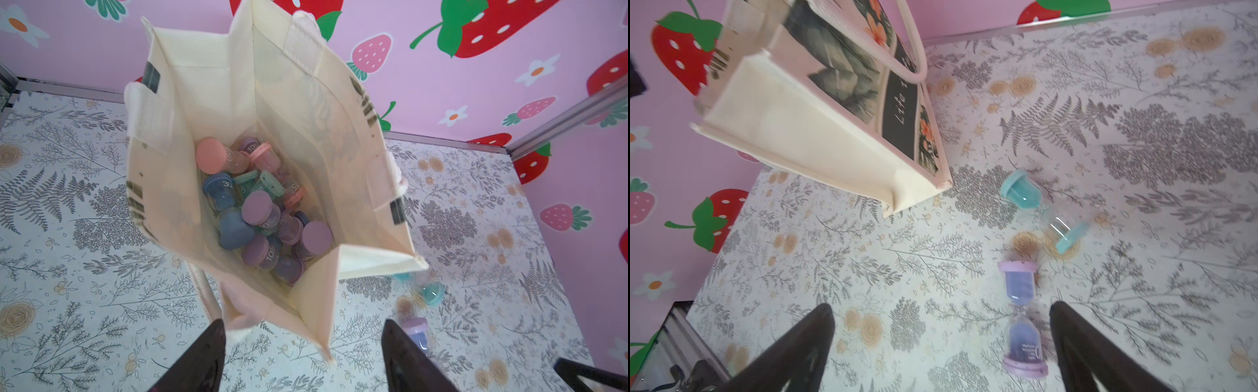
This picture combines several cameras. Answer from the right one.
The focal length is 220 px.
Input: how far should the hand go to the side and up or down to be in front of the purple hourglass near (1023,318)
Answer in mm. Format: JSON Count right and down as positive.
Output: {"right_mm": 89, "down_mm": 135}
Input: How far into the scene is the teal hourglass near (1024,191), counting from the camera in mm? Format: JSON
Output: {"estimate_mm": 275}
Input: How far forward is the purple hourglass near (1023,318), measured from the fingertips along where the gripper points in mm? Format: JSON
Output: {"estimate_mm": 95}
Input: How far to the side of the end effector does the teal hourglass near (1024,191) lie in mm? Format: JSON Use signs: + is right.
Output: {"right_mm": 103}
